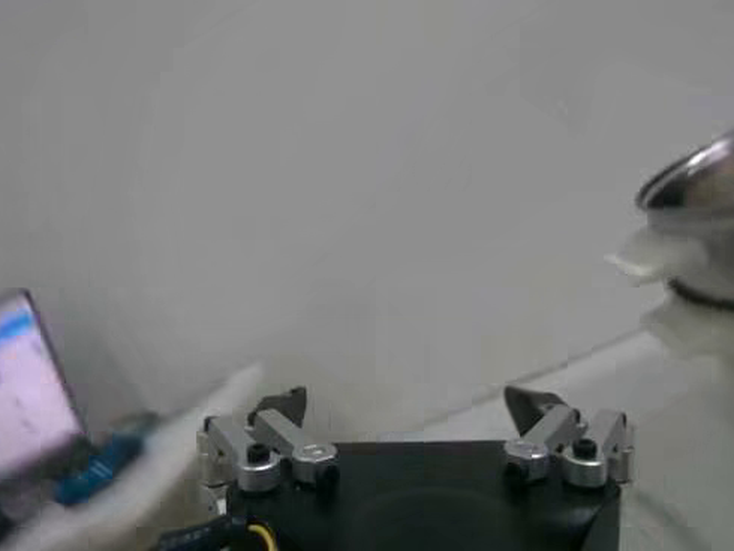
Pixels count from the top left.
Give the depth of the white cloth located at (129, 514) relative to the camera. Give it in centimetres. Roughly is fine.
35 centimetres
